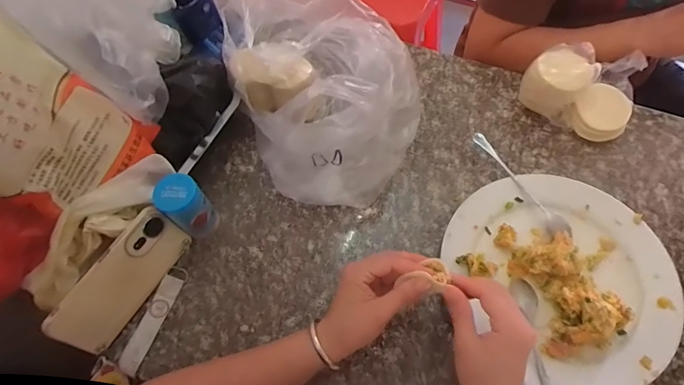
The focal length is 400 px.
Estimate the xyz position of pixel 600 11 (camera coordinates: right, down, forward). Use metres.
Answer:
(0.399, -0.279, 0.618)

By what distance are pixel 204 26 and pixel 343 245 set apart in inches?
16.84

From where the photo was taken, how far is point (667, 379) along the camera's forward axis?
0.414 m

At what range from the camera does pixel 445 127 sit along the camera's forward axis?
0.577 metres

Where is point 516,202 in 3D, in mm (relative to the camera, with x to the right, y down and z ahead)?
(217, 13, 497)

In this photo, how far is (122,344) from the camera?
0.472m

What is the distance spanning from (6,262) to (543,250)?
0.568 m

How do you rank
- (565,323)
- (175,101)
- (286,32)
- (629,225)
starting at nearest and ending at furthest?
(565,323) < (629,225) < (175,101) < (286,32)

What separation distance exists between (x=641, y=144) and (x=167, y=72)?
644 mm

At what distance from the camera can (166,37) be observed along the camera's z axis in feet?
1.500

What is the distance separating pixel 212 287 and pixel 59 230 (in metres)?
0.173

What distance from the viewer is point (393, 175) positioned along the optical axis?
21.37 inches

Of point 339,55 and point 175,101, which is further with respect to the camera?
point 339,55

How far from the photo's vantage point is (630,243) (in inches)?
18.06

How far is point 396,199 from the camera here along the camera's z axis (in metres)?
0.529

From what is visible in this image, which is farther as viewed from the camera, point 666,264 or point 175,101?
point 175,101

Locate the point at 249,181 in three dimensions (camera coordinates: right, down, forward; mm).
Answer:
(-130, -15, 561)

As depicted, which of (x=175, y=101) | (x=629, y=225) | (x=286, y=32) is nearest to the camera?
(x=629, y=225)

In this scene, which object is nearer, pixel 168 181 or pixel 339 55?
pixel 168 181

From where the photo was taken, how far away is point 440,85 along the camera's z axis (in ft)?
2.018

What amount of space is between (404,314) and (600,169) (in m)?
0.325

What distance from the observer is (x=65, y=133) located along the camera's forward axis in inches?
17.34

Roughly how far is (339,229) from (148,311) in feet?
0.827
